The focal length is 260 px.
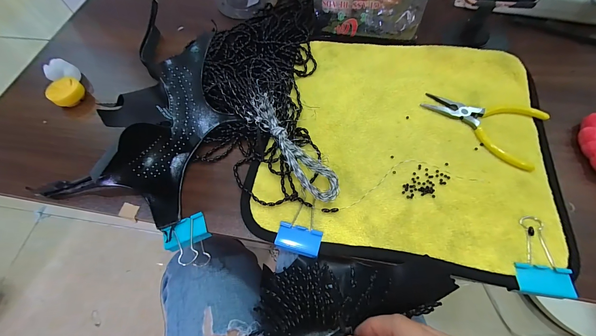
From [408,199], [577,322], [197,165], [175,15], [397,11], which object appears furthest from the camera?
[577,322]

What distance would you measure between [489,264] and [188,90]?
339 mm

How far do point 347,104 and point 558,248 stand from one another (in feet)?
0.75

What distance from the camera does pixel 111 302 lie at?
0.77 metres

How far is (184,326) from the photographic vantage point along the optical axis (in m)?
0.28

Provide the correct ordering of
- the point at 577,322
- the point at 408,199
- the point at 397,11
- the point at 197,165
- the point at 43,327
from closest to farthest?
the point at 408,199 < the point at 197,165 < the point at 397,11 < the point at 577,322 < the point at 43,327

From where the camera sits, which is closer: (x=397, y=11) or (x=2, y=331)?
(x=397, y=11)

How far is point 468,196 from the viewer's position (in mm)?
243

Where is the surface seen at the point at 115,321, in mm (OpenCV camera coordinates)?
(-515, 435, 747)

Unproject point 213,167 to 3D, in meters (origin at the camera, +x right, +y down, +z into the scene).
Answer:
(-0.090, -0.001, 0.283)

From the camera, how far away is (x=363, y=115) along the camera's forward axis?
295mm

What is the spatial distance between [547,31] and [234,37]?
1.327 ft

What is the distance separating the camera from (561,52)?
32.4 cm

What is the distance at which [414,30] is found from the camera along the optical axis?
328mm

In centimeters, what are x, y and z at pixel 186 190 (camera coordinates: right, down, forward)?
(-11.4, 2.3, 27.0)

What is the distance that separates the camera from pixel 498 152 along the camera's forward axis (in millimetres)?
261

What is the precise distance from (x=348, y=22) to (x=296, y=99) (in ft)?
0.41

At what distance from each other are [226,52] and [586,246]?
412 mm

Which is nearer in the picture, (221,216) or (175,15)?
(221,216)

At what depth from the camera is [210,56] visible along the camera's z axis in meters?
0.34

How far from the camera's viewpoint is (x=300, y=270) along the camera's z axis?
9.46 inches

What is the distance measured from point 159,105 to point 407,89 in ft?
0.90
